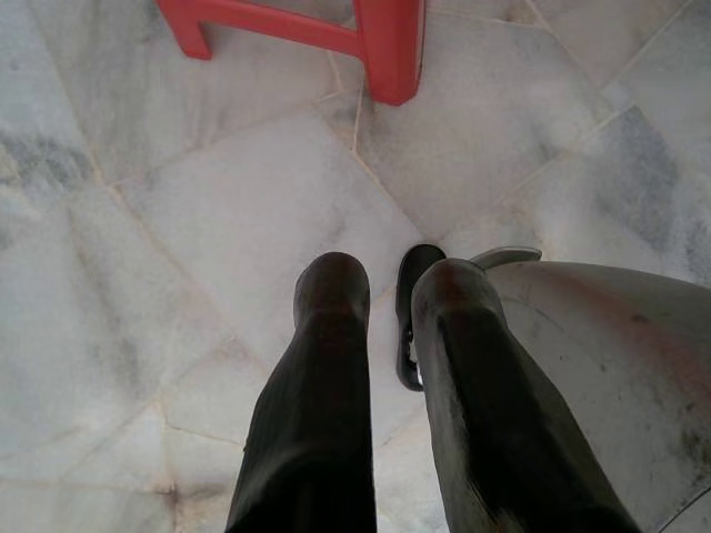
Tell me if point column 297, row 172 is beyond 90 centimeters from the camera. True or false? false
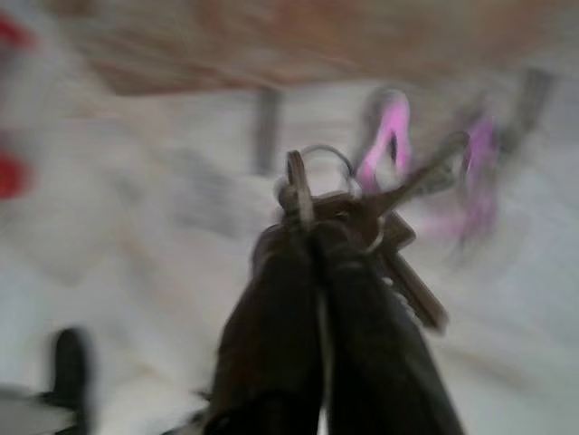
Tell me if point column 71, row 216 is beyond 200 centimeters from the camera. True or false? false
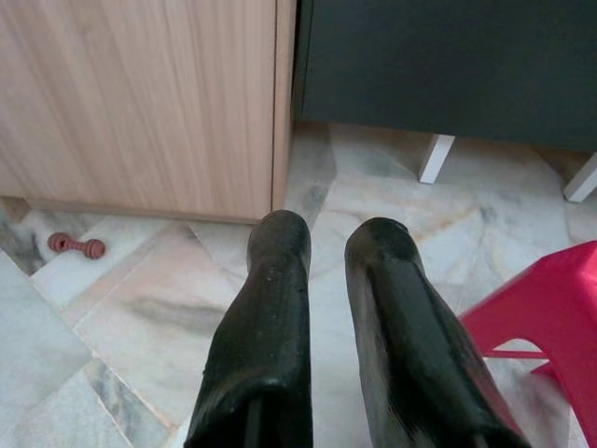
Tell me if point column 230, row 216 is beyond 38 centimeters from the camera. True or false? true
